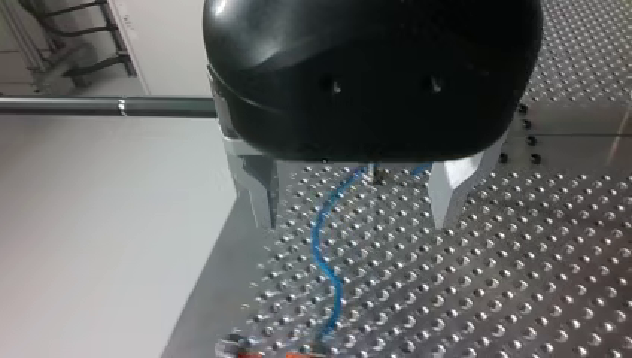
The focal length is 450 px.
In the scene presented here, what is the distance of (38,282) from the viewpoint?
4.301 feet

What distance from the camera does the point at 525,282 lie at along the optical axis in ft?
1.11

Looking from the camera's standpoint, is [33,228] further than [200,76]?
No

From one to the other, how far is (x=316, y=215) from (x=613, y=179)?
272 mm

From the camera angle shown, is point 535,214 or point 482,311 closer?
point 482,311

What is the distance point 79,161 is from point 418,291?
1724 millimetres

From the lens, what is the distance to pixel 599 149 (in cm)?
44.7

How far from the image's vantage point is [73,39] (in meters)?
2.07

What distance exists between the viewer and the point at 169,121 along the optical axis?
6.146ft

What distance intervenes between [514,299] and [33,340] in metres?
1.25

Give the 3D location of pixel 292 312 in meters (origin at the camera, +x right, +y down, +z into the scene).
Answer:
(-0.021, 0.089, 0.339)

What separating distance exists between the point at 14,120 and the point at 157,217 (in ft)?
3.56

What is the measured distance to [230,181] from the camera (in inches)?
61.38

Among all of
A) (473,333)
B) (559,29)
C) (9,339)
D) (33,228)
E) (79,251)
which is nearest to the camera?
(473,333)

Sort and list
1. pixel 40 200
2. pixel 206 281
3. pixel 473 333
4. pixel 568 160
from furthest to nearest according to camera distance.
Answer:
pixel 40 200, pixel 568 160, pixel 206 281, pixel 473 333

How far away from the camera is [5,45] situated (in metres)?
2.02

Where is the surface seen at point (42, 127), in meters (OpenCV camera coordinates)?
(-1.197, -0.282, 1.953)

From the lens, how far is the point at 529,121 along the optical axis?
49.1 cm

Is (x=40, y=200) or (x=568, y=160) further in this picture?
(x=40, y=200)

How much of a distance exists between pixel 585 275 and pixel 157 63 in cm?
186.8

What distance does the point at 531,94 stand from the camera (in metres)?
0.53

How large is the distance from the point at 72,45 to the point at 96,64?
0.13m

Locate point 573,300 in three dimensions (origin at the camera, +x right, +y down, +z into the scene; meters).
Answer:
(0.179, 0.076, 0.324)
